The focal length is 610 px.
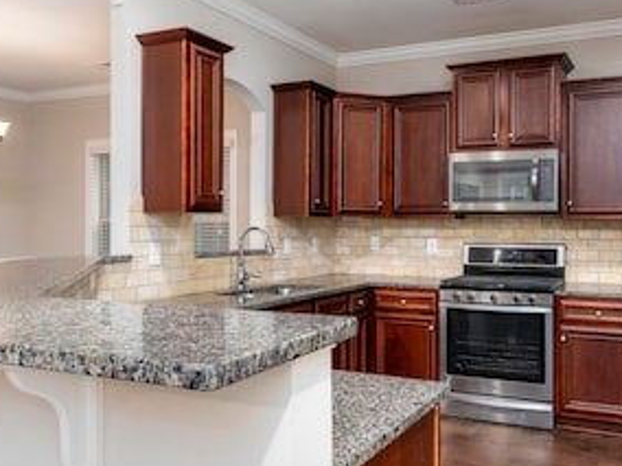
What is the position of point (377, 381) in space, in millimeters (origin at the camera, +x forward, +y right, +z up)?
(1641, 188, -402)

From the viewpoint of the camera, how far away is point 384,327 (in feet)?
14.6

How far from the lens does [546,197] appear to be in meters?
3.99

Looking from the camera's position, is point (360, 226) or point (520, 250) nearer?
point (520, 250)

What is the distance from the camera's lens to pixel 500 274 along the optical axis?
4.51 metres

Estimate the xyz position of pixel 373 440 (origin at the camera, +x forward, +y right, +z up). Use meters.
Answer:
(1.18, 0.13, -0.40)

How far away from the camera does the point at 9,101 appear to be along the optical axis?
291 inches

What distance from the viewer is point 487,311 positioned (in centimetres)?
401

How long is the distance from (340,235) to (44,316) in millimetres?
4394

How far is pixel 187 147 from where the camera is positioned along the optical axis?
3426 millimetres

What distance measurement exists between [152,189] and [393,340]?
6.54 feet

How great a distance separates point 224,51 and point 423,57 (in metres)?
1.99

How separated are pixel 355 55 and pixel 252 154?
1377 millimetres

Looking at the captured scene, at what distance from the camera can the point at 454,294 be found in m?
4.12

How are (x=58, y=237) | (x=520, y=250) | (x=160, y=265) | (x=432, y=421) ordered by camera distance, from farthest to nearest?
(x=58, y=237) → (x=520, y=250) → (x=160, y=265) → (x=432, y=421)

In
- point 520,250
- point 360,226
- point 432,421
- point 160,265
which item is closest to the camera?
point 432,421

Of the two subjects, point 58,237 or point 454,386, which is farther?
point 58,237

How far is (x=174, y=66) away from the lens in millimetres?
3433

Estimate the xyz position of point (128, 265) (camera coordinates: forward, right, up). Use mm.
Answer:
(3520, -977, -180)

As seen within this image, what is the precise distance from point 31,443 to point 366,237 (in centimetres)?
420

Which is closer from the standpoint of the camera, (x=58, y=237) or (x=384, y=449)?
(x=384, y=449)

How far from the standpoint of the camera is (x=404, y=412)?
4.44ft

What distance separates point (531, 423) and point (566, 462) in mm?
603
